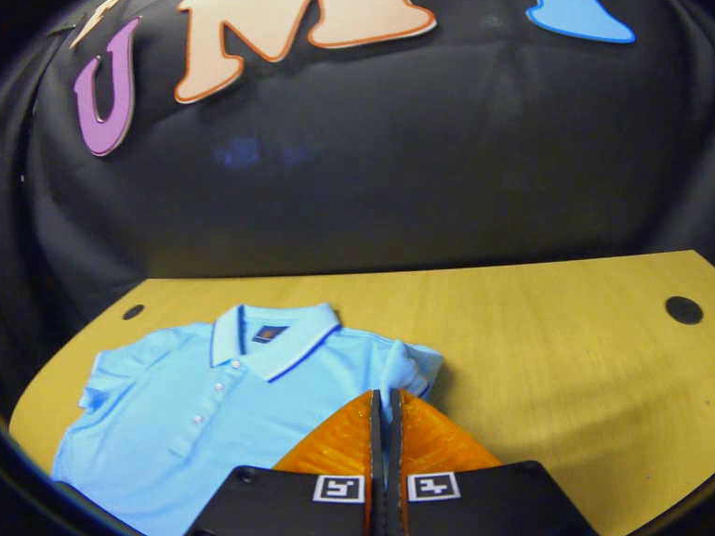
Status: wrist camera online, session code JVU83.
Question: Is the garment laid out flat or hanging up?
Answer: It is laid out mostly flat on the table.

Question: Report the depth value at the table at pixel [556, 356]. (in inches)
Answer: ~8.4 inches.

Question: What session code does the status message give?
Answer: The session code is JVU83.

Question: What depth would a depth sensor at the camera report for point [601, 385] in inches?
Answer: ~6.6 inches.

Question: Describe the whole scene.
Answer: A light blue polo shirt lies on a yellowish wooden table with round black spots near its far corners. Behind the table hangs a black cloth with large colorful letters along the top. Orange gripper fingers with black-and-white markers reach in from the bottom.

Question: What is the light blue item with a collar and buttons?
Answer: A polo shirt.

